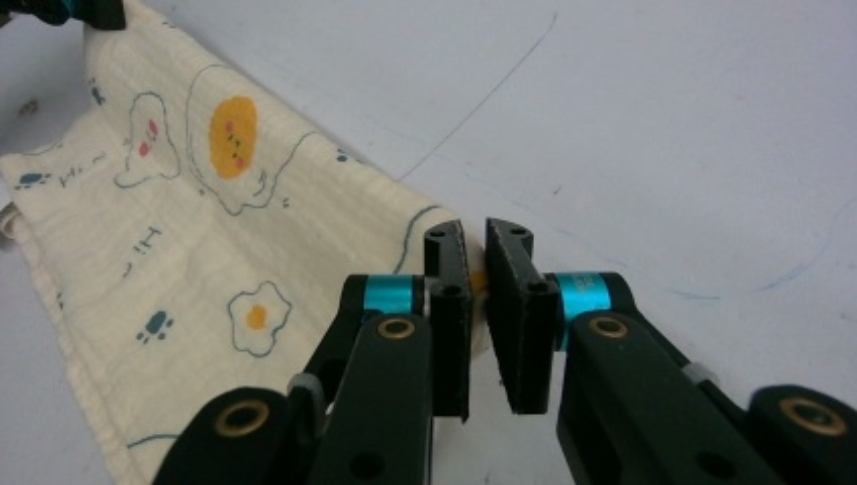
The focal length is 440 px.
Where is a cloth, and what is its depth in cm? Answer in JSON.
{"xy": [197, 225], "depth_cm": 20.8}
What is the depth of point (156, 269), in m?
0.200
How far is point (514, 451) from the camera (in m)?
0.126
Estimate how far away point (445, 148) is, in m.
0.188
